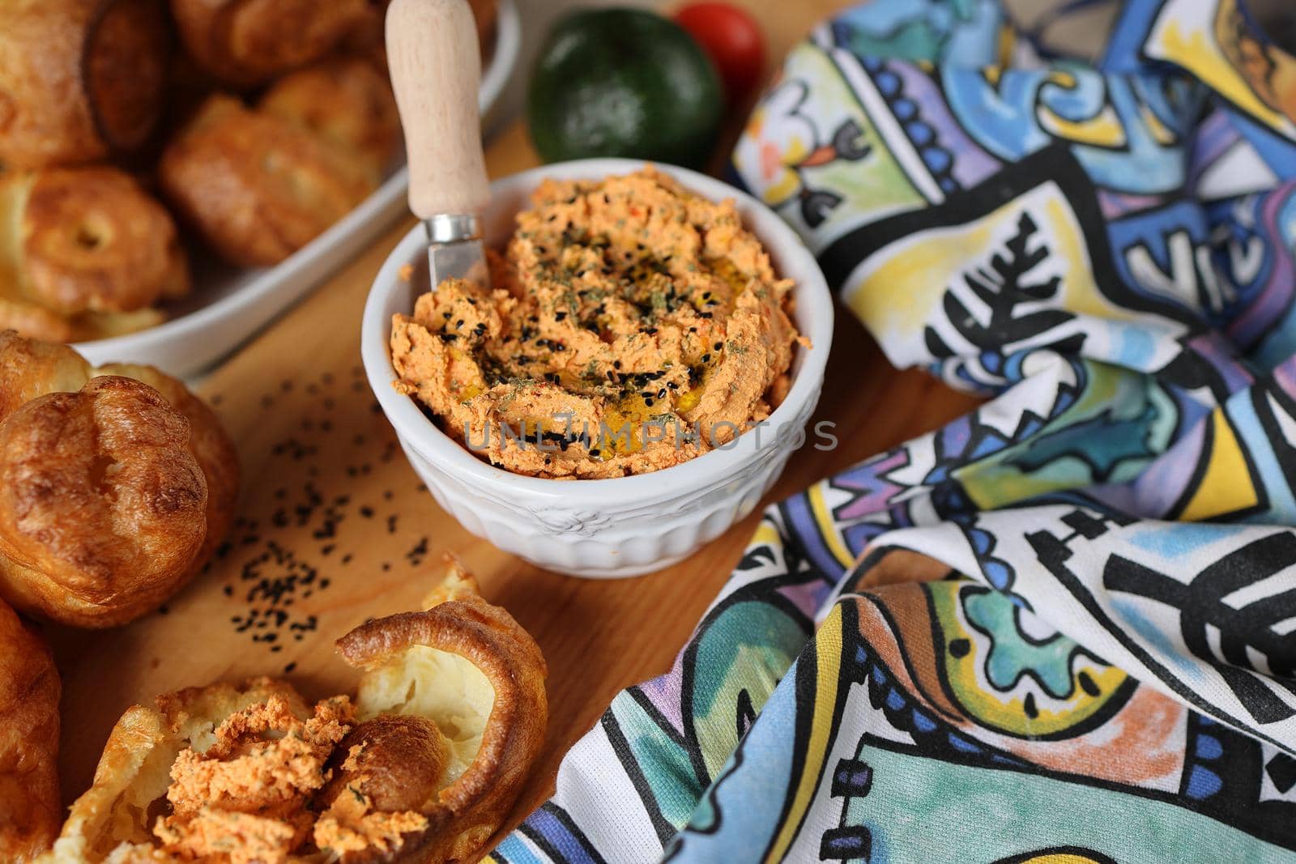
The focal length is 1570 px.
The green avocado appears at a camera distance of 18 in.
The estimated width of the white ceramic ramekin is 4 in.
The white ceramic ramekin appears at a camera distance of 13 in.
